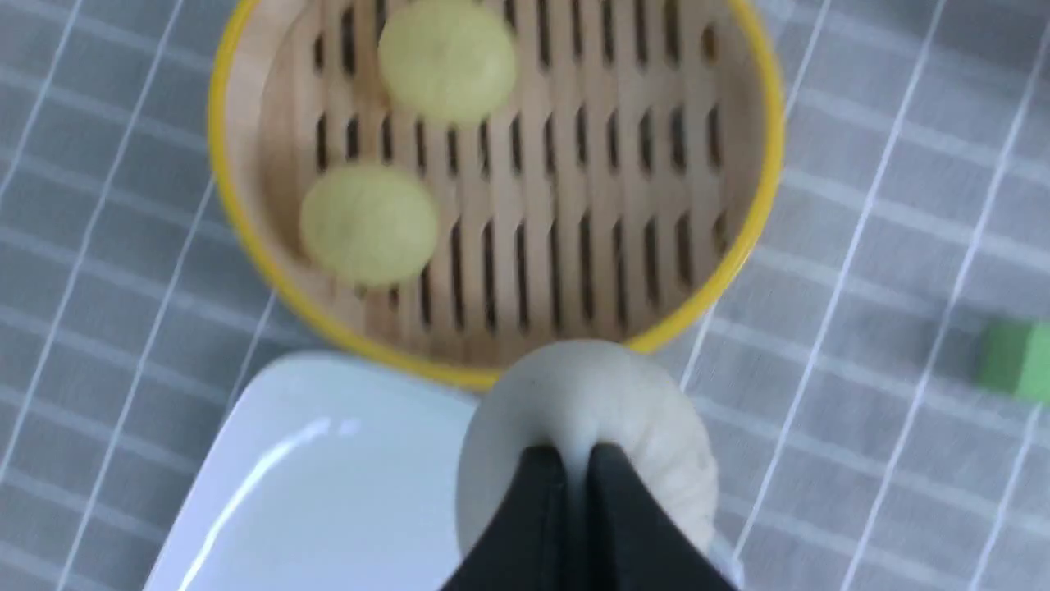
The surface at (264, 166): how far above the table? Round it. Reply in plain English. It's 6 cm up.
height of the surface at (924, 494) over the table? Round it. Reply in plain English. Its height is 0 cm.
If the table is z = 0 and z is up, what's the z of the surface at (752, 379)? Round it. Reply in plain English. It's 0 cm up.
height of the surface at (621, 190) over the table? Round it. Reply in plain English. Its height is 3 cm.
